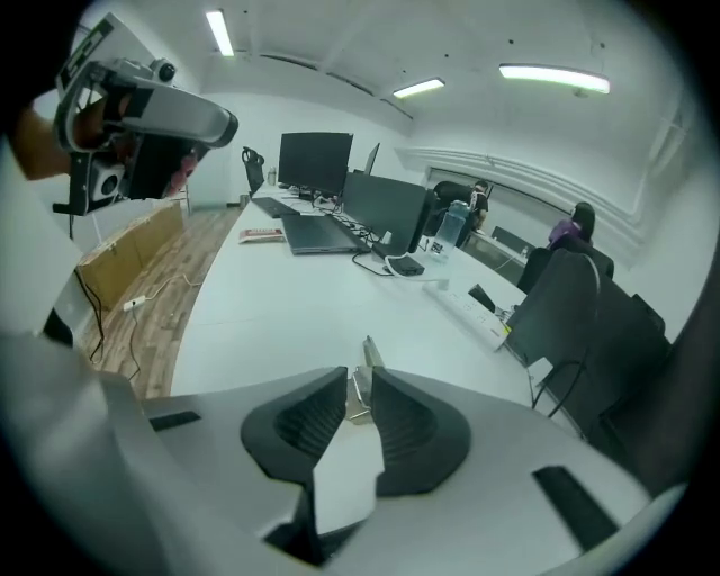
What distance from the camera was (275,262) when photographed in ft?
1.329

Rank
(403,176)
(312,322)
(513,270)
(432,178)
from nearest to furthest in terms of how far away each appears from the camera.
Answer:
1. (312,322)
2. (513,270)
3. (432,178)
4. (403,176)

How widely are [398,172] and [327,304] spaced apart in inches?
210.29

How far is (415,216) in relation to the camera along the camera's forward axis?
1.722 ft

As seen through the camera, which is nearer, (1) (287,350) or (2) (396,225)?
(1) (287,350)

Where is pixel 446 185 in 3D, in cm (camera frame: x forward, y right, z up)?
(111.9, 66.7, 77.6)

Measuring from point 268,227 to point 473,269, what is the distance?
0.922 meters

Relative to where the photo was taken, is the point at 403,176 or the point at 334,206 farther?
the point at 403,176

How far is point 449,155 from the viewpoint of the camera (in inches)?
108.46

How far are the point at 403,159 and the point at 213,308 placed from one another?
5571mm

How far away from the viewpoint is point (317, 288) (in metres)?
0.361

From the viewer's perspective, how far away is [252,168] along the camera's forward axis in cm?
134.0

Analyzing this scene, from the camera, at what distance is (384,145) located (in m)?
3.739

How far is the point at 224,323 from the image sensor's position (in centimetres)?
23.1

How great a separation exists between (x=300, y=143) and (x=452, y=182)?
1.127 metres

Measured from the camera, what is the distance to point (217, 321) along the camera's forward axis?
230 millimetres

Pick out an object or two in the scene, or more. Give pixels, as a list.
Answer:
- clip (362,377)

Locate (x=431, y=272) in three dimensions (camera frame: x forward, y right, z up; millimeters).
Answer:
(567, 251, 43)
